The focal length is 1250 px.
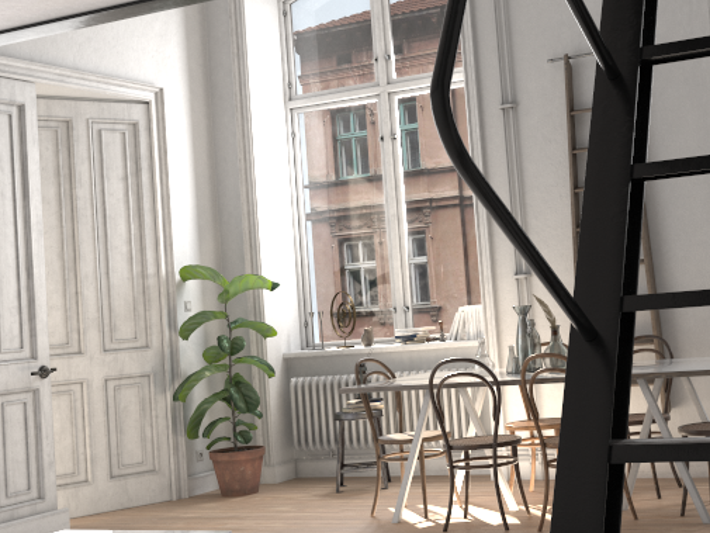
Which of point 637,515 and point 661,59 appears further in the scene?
point 637,515

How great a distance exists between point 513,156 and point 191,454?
3.15 metres

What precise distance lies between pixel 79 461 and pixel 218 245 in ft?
6.40

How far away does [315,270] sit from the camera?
9.79 m

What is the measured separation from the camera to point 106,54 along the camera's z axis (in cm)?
869

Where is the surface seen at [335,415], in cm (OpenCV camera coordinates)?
(-13, 102, 868)

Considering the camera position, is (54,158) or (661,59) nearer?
(661,59)

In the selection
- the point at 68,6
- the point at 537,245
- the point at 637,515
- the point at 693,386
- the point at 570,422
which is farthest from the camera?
the point at 537,245

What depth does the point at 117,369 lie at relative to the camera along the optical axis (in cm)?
877

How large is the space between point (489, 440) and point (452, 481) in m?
0.32

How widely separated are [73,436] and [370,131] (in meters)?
3.08

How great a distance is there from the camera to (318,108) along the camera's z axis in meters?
9.75

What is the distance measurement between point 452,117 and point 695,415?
6.66 m

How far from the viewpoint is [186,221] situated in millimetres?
9296

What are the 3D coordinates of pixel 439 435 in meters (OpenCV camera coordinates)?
(0.49, 0.98, 7.30)

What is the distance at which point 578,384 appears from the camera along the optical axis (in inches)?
73.8

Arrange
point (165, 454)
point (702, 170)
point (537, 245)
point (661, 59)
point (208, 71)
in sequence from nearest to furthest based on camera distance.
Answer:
point (702, 170) < point (661, 59) < point (537, 245) < point (165, 454) < point (208, 71)

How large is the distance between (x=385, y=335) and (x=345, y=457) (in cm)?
95

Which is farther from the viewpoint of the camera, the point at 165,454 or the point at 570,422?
the point at 165,454

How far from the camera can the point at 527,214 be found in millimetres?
8334

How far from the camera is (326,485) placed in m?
8.96

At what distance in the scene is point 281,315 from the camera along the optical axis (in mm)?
9610

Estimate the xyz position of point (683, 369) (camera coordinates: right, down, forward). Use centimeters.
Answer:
(167, 52, 625)
